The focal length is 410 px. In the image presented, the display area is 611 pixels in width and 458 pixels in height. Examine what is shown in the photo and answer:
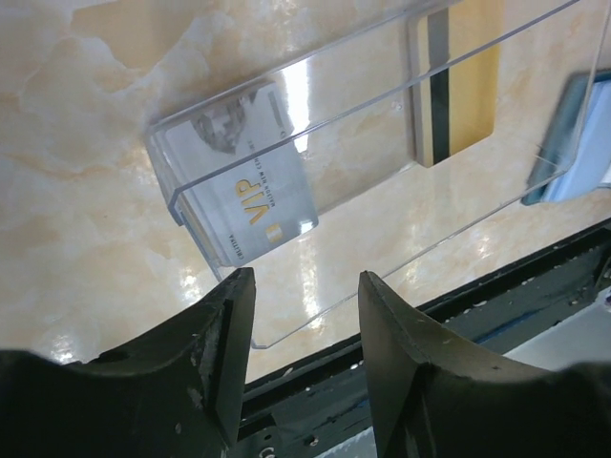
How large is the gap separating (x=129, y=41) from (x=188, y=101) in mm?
32

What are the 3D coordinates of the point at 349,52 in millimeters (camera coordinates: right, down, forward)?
(21, -86, 199)

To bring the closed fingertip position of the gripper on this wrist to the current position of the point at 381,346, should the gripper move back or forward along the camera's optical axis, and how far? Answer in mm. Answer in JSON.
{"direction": "back", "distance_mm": 51}

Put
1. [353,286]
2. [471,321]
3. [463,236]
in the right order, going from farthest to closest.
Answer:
[471,321]
[463,236]
[353,286]

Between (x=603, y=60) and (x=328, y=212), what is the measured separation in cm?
23.0

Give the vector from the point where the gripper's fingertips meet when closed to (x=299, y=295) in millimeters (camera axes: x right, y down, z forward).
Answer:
(-4, 25, 128)

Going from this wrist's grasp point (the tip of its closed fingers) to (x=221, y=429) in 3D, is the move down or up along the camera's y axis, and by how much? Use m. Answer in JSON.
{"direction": "down", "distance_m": 0.027}

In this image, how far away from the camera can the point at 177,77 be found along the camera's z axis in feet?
0.558

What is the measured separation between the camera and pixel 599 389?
3.2 cm

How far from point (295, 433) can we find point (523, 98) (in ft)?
1.059

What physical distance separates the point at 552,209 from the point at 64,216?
37.8cm

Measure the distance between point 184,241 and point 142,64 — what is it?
89 mm

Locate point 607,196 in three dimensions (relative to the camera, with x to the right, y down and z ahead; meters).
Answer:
(0.298, -0.033, 0.404)

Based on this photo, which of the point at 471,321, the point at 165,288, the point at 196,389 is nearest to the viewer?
the point at 196,389

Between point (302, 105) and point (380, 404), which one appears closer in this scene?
point (380, 404)

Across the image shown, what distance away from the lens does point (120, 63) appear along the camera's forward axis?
0.158 meters

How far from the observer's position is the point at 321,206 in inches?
9.57

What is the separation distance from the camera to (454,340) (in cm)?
8.7

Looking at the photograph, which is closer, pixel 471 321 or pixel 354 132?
pixel 354 132

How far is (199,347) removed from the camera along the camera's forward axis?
0.263ft

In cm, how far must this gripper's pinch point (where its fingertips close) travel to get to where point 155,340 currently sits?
7.2

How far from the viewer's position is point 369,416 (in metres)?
0.407

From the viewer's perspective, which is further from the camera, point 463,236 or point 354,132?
point 463,236

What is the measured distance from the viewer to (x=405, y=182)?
0.868 feet

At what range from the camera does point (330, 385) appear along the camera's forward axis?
0.355 metres

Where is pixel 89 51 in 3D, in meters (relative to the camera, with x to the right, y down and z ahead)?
(-0.080, -0.066, 0.151)

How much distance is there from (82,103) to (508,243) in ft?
1.126
